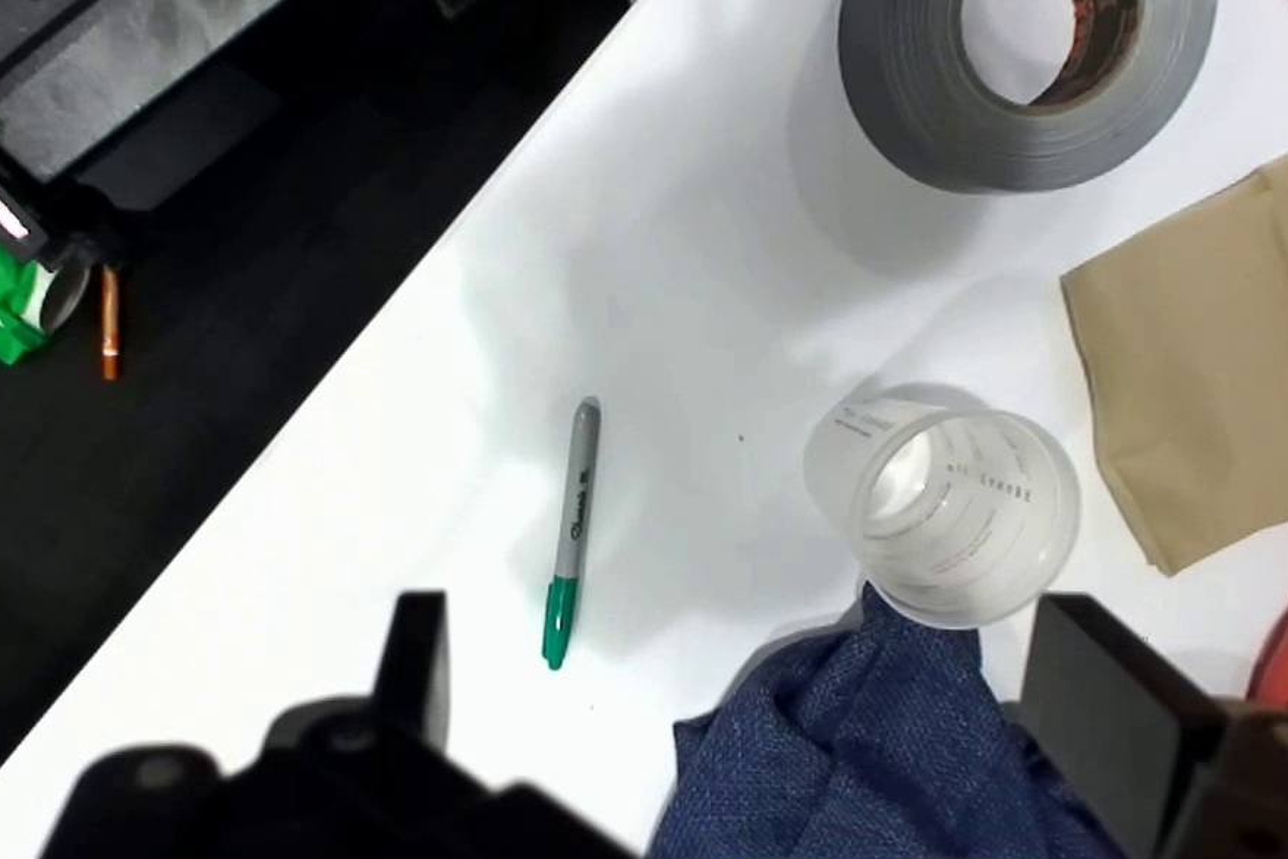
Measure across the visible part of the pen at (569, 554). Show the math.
Actual size: about 13.8 cm
Opposite edges: (552, 668), (593, 397)
Size in the image = sqrt((593 - 552)^2 + (668 - 397)^2) = 274 px
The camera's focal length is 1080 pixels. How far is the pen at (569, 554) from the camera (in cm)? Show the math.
Distance = focal length * actual size / size in the image = 1080 * 13.8 / 274 = 54.4 cm
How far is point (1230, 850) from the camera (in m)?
0.09
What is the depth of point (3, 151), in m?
0.45
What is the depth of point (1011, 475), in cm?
47.9
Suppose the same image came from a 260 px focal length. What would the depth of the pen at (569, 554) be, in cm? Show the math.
Distance = focal length * actual size / size in the image = 260 * 13.8 / 274 = 13.1 cm
